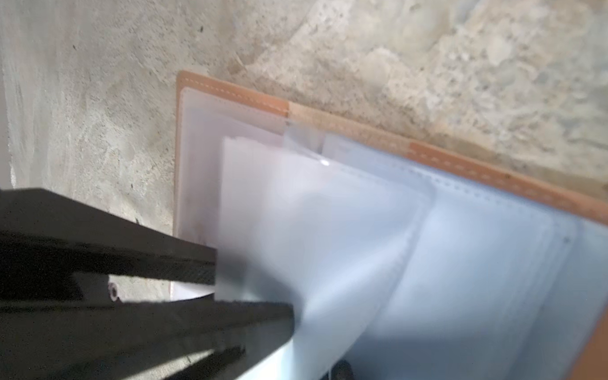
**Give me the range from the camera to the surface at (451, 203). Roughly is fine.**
roughly 7cm

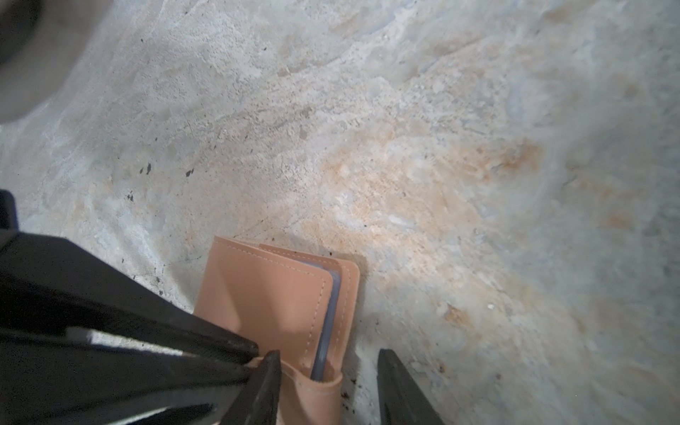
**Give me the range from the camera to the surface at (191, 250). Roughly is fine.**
roughly 15cm

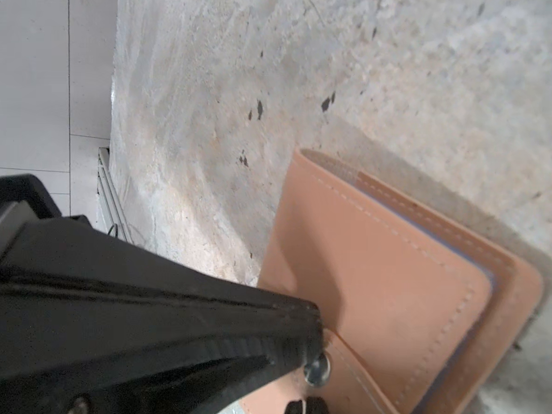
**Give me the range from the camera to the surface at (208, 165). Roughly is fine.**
roughly 21cm

